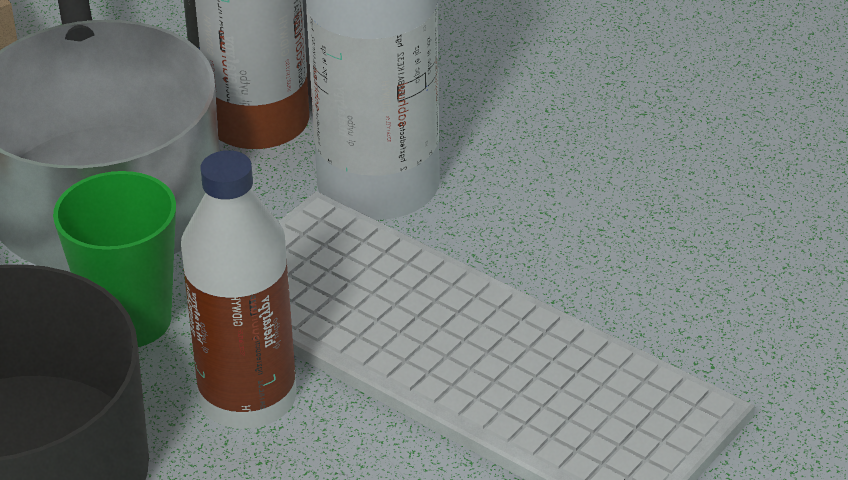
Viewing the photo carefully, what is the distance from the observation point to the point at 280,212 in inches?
60.44

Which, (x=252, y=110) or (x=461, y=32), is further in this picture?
(x=461, y=32)

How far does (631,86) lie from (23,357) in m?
0.518

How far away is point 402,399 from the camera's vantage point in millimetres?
1373

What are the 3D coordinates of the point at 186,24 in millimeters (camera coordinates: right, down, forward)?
(-180, -163, 1647)

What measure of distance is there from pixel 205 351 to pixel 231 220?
0.335 ft

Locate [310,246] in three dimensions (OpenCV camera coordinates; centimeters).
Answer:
(-7.7, 0.4, 148.1)

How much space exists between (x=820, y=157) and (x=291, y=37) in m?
0.391

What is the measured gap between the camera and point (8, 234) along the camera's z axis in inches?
58.91

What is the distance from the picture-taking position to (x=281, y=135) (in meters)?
1.589

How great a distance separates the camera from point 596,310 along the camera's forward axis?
145.3 cm

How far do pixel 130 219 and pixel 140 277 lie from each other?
0.211ft

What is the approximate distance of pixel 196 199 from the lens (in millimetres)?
1495

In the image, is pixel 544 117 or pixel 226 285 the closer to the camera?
pixel 226 285

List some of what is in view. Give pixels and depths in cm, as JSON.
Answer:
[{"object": "bottle", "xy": [238, 299], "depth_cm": 130.2}, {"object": "cup", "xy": [118, 222], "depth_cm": 143.7}]

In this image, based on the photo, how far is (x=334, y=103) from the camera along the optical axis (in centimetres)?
147.2

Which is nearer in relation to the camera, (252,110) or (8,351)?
(8,351)

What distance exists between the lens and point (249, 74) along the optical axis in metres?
1.547
